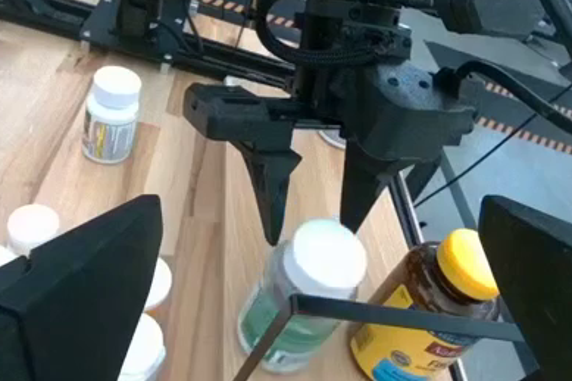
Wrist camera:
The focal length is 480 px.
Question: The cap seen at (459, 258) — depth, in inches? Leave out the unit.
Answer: 12.2

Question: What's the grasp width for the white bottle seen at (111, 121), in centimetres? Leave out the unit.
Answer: 5.0

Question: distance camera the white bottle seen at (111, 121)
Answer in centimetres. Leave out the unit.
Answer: 47.0

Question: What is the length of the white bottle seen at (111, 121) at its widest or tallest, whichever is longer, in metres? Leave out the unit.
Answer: 0.101

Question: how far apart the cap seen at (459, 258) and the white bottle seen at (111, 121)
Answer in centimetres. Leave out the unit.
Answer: 33.8

